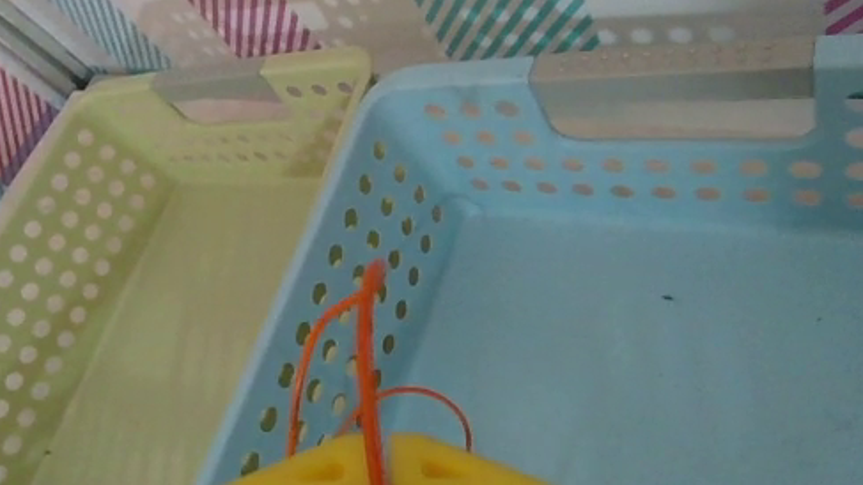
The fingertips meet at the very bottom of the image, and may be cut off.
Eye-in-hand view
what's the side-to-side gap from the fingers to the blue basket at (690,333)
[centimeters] right by 10.7 centimeters
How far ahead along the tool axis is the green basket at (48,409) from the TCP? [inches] approximately 8.7 inches
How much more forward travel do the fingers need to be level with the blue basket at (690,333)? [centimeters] approximately 12.7 centimeters
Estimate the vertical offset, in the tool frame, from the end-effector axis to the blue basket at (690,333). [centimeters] down by 7.1 centimeters
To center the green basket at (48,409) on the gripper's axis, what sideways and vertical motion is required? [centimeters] left by 17.9 centimeters and down by 19.3 centimeters
